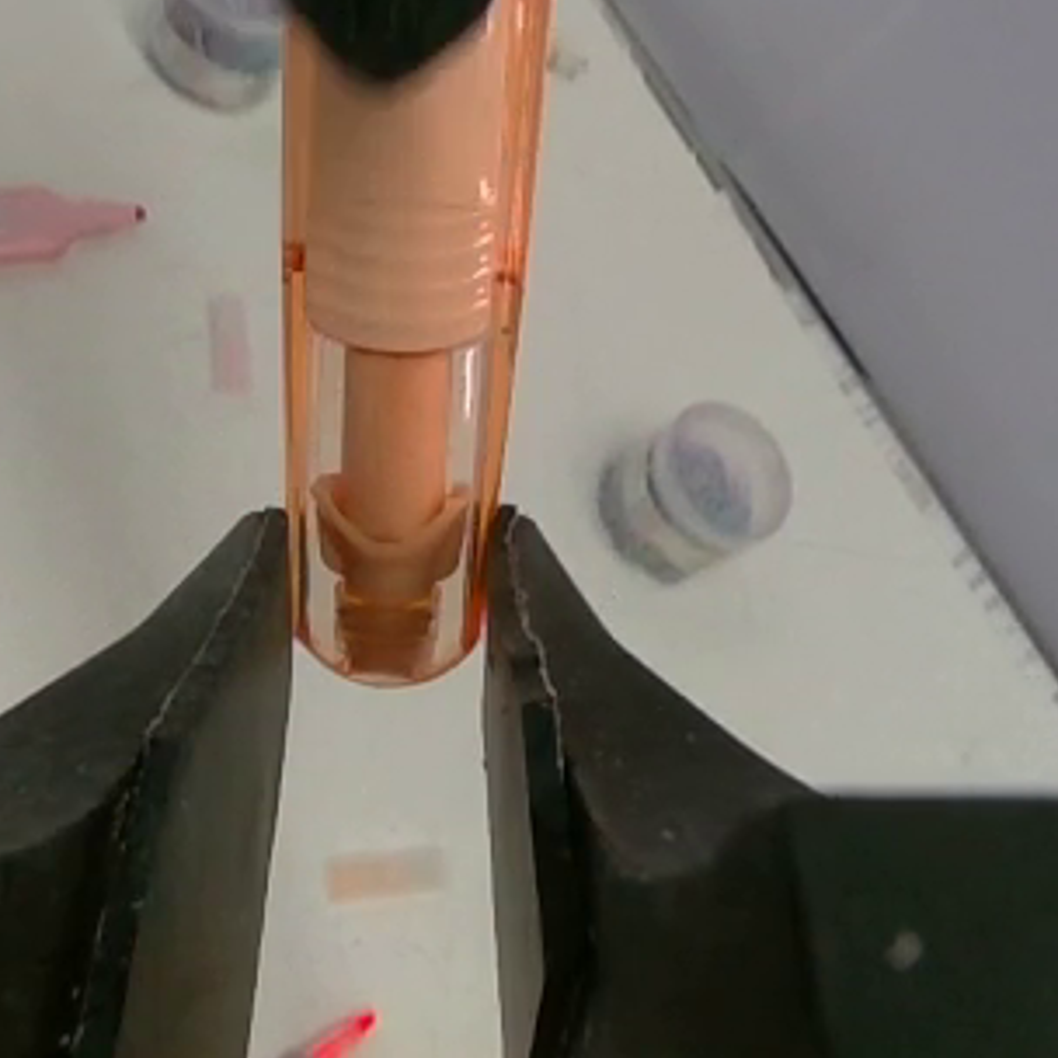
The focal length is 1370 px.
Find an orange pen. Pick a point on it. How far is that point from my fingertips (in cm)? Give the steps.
Where the fingertips would meet: at (388, 548), depth ≈ 14.9 cm
Orange pen: at (412, 175), depth ≈ 13.1 cm
Ahead = object depth − fingertip depth = 13.1 − 14.9 = -1.8 cm
Right of the fingertips ≈ 0.3 cm
Down from the fingertips ≈ -3.8 cm
Distance = √(ahead² + right² + down²) = √((-1.8)² + 0.3² + (-3.8)²) = 4.2 cm
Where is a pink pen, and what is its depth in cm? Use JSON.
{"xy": [8, 220], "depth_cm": 47.8}
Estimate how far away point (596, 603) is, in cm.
52.8
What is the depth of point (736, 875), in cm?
4.1
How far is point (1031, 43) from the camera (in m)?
0.600
